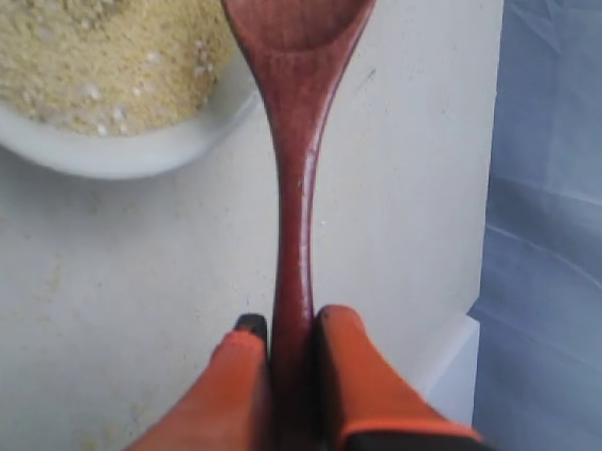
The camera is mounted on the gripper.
Taking depth into account, the surface at (321, 251) and the surface at (600, 319) are 0.564 m apart.
The range offset of the surface at (169, 271) beyond the surface at (320, 325) is 0.153 m.
From the look of it, the surface at (341, 116) is 0.329 m from the camera.
The surface at (600, 319) sits 0.750 m from the camera.
The photo places the surface at (248, 214) at a depth of 0.295 m.
From the viewpoint of this photo, the surface at (269, 415) is 0.110 m away.
The range from the camera to the surface at (321, 251) is 0.372 m.
